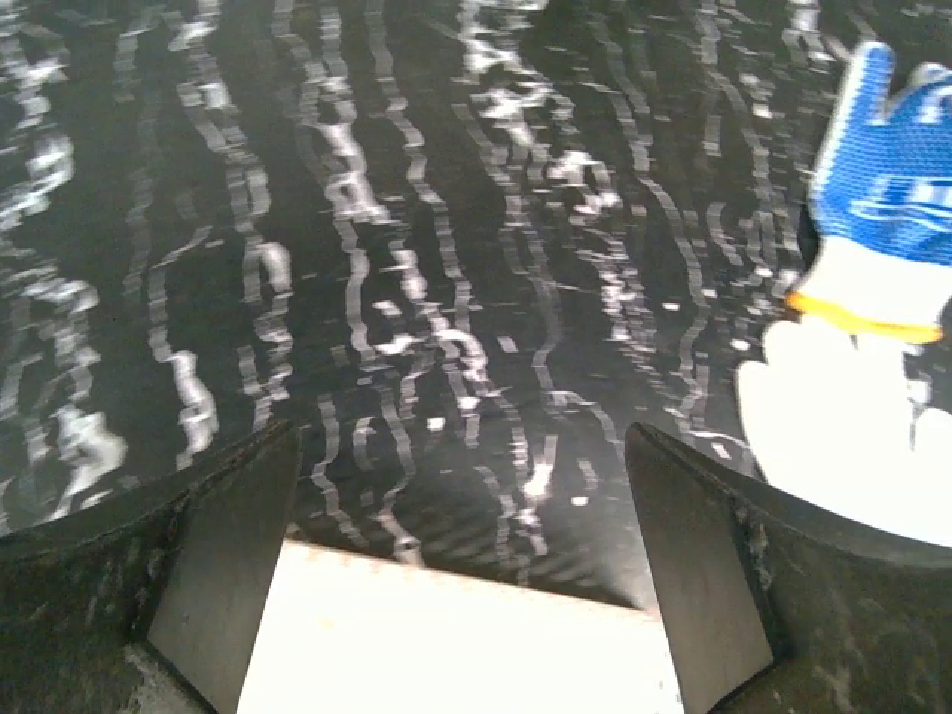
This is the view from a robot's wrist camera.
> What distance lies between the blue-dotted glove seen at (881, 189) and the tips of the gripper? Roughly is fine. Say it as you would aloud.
Thirty-six centimetres.
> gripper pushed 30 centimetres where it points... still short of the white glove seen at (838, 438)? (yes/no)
No.
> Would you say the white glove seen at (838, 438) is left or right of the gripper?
Right.
